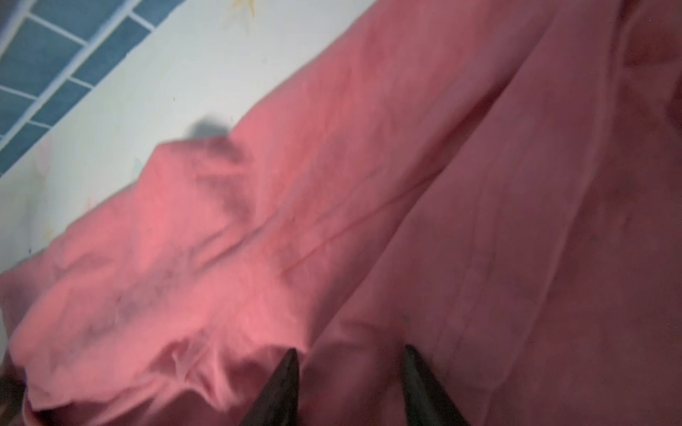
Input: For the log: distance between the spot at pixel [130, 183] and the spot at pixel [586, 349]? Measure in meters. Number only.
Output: 0.287
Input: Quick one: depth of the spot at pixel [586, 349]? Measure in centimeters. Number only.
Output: 7.5
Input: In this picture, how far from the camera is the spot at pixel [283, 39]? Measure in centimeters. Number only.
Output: 13.5
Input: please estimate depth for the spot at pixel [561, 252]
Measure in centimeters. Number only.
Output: 7.9
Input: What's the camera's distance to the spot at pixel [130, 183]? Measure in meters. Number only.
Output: 0.195
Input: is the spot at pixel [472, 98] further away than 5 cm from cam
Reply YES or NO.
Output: YES.
